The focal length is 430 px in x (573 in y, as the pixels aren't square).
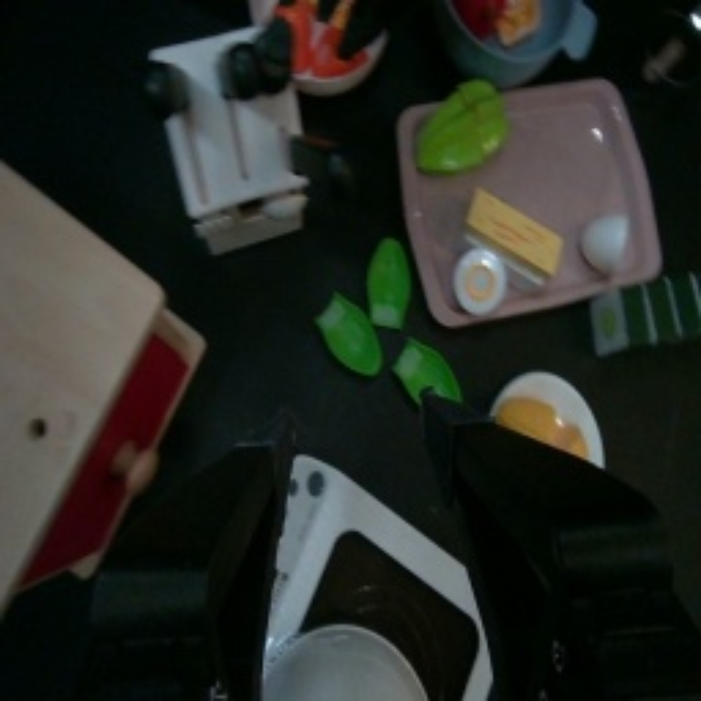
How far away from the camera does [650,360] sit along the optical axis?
0.425 m

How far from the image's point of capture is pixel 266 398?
37.8cm

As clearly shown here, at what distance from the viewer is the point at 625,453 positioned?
40.4 centimetres

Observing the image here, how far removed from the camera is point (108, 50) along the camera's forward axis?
0.433 m

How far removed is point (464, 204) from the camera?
42.7 cm

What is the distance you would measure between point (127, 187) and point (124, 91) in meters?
0.081

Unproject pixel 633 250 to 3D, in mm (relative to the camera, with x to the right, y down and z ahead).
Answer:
(296, -81, 447)

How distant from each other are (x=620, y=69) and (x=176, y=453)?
563 millimetres

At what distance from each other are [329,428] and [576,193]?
319 millimetres

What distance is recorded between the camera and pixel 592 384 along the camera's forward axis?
0.413m

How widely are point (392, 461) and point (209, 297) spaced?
0.660ft

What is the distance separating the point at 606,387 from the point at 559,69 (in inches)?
10.64

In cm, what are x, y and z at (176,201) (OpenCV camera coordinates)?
(-16.9, -11.0, 41.1)

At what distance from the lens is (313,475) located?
0.362 meters

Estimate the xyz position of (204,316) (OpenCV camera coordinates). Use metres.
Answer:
(-0.135, -0.026, 0.391)

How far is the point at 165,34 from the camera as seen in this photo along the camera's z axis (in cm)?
44.2

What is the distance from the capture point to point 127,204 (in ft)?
1.335

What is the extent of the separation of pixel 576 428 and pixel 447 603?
16.8 cm
